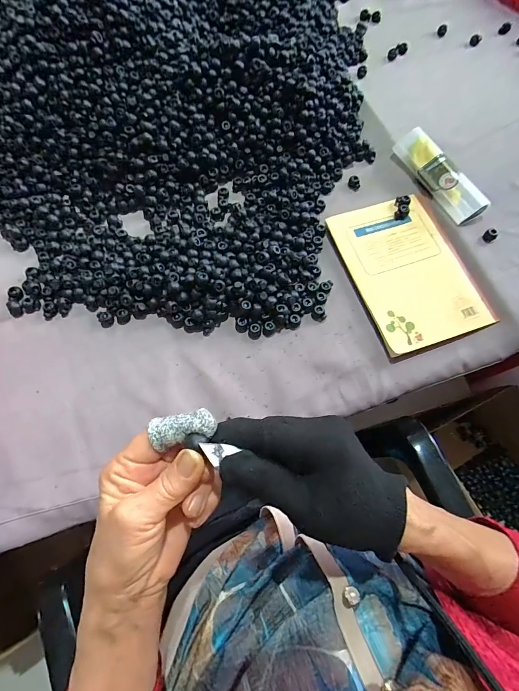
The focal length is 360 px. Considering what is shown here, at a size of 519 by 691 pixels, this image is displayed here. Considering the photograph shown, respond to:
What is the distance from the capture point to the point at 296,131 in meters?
0.508

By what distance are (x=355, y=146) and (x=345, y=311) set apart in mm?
270

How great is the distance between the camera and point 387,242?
0.478 m

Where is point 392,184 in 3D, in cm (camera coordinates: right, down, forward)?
(19.2, -23.2, 51.6)

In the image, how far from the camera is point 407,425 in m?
0.451

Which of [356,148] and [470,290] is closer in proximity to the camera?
[470,290]

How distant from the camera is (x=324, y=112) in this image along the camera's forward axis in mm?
520

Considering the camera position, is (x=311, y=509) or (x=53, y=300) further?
(x=53, y=300)

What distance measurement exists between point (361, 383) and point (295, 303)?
0.404ft

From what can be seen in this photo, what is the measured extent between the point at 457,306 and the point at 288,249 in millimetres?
220

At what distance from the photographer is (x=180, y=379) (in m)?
0.405

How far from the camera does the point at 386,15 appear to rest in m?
0.662

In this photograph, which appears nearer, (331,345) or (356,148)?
(331,345)

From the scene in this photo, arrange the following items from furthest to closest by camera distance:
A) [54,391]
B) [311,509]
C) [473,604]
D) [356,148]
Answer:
[356,148], [54,391], [473,604], [311,509]

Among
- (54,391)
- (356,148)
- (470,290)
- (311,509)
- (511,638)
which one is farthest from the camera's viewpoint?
(356,148)

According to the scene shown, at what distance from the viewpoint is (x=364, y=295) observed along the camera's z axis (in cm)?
44.8

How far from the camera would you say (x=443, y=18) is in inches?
25.28

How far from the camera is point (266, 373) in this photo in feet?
1.360

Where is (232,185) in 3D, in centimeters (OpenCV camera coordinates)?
(-3.8, -22.8, 51.0)

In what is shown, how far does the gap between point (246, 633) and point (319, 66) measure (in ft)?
2.236

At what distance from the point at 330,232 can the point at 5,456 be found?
0.459 m

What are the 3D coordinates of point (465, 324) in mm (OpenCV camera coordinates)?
(247, -25, 430)

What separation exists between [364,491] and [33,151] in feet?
1.887
